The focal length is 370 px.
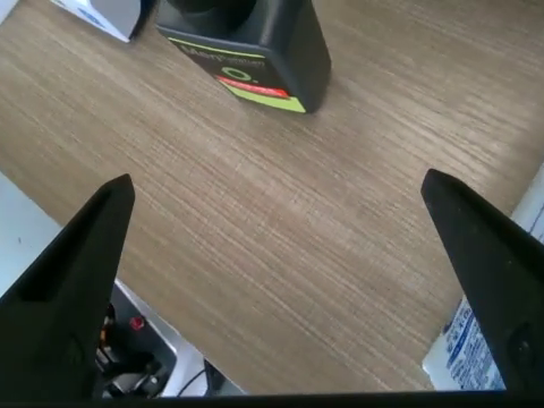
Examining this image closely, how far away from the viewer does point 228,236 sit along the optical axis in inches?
10.27

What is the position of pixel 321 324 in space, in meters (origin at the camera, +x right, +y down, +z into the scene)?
(0.032, 0.078, 0.242)

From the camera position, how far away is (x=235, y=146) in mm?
264

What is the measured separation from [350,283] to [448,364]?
6.8cm

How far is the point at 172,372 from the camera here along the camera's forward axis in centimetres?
89.6

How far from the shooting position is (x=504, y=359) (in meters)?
0.088

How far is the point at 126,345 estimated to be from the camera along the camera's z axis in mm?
917

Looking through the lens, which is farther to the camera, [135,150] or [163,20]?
[135,150]

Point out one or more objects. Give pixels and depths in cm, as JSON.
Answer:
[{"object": "yellow-green label", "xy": [280, 101], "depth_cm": 22.9}]

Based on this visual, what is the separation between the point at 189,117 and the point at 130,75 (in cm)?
6.5

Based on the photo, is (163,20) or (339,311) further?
(339,311)

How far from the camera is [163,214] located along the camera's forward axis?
0.900ft

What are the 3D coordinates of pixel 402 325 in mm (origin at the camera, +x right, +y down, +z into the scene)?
(80, 75, 232)

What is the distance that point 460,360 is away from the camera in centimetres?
18.5

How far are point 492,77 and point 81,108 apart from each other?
0.301m

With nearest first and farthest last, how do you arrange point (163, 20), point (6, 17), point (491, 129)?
point (163, 20) → point (491, 129) → point (6, 17)

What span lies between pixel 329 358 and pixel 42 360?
8.11 inches

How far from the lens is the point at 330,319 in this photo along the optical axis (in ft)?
0.792
